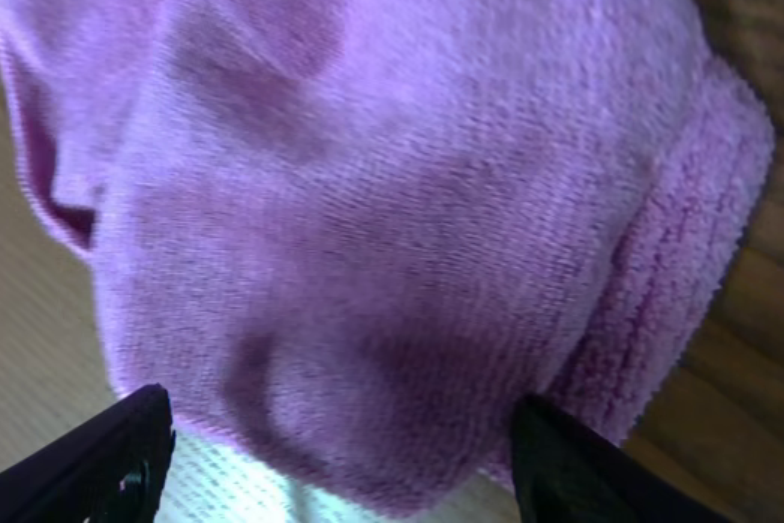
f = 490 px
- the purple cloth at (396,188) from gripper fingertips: 1.9 inches.
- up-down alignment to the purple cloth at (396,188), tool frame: Up by 1.7 inches.
